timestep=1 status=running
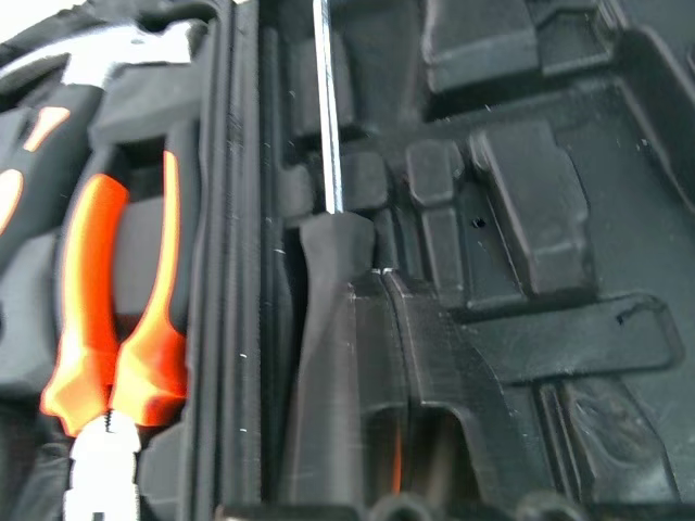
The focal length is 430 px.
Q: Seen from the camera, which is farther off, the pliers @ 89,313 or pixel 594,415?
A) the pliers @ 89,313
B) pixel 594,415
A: A
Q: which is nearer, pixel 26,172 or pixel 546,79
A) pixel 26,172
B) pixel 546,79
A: B
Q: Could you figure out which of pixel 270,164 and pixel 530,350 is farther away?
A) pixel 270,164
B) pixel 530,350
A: A
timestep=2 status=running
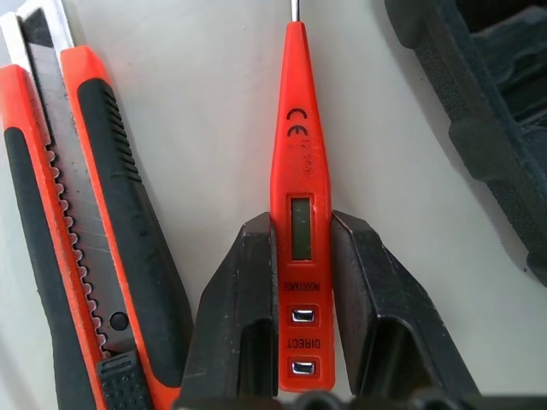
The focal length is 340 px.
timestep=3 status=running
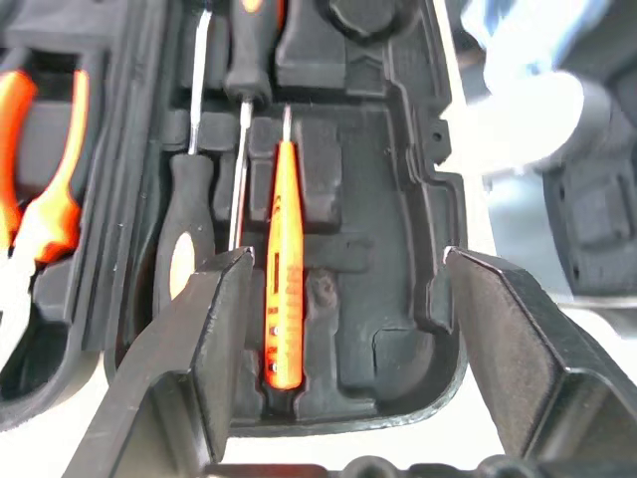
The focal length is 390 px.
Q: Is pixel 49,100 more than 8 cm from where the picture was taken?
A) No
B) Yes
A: B
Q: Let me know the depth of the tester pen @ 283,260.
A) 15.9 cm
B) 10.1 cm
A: A
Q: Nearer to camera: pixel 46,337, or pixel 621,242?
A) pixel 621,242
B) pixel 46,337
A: B
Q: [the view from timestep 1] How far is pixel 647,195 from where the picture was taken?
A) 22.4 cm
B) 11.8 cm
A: B
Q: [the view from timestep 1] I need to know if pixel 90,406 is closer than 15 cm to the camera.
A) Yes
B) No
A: A
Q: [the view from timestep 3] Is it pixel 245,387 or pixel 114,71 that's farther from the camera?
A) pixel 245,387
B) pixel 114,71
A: B
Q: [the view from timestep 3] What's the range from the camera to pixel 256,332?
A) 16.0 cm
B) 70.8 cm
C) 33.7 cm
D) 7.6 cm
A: A
